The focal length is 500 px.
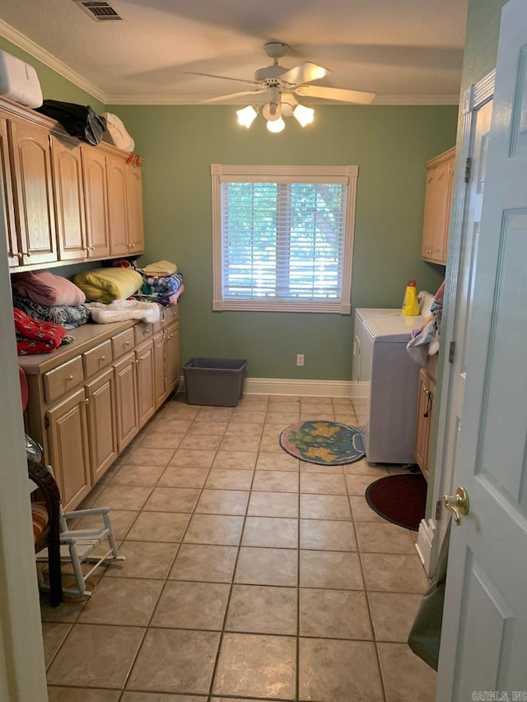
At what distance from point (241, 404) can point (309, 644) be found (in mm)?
2866

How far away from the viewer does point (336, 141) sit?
14.5ft

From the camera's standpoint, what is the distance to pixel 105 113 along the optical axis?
12.7ft

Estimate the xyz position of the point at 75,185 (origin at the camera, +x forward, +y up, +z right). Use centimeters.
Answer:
(320, 106, -121)

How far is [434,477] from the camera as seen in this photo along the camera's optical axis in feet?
7.72

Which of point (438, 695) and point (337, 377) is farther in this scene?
point (337, 377)

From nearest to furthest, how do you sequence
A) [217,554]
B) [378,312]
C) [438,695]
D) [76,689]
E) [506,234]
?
[506,234] < [438,695] < [76,689] < [217,554] < [378,312]

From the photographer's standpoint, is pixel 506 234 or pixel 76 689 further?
pixel 76 689

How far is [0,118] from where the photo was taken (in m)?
2.36

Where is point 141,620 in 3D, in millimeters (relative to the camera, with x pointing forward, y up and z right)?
(2061, -1117, -506)

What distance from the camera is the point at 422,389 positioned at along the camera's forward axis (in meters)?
3.12

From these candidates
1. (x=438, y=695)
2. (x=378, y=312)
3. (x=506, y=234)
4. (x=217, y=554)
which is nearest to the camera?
(x=506, y=234)

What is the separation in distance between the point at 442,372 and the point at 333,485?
130 centimetres

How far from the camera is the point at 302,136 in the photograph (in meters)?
4.43

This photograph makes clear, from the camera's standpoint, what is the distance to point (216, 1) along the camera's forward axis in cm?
252

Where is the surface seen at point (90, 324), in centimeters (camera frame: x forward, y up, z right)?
(325, 17, -113)

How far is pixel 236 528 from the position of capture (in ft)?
8.96

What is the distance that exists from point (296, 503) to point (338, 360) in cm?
211

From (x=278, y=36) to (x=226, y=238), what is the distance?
196 cm

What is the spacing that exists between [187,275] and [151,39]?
2.10 meters

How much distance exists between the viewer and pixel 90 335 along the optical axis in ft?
9.61

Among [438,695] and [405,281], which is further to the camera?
[405,281]

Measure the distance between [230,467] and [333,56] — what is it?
9.37 feet
